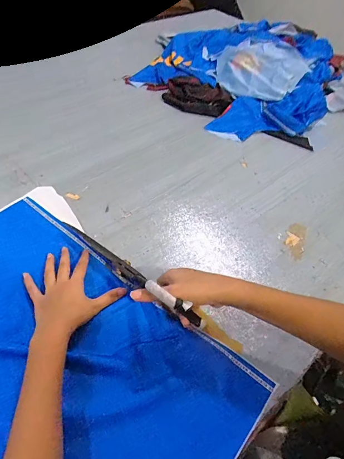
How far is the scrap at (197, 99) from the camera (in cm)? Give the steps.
Edge pixels: (167, 83), (230, 105)
Physical span ≈ 19.1 cm
Span in pixels = √((230 - 167)² + (105 - 83)²) = 67 px
Focal length ≈ 310 px
Distance = focal length · physical span / span in pixels = 310 · 19.1 / 67 = 88.4 cm
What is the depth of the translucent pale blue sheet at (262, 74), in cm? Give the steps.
Edge pixels: (216, 61), (309, 71)
Physical span ≈ 28.2 cm
Span in pixels = √((309 - 216)² + (71 - 61)²) = 94 px
Distance = focal length · physical span / span in pixels = 310 · 28.2 / 94 = 93.0 cm
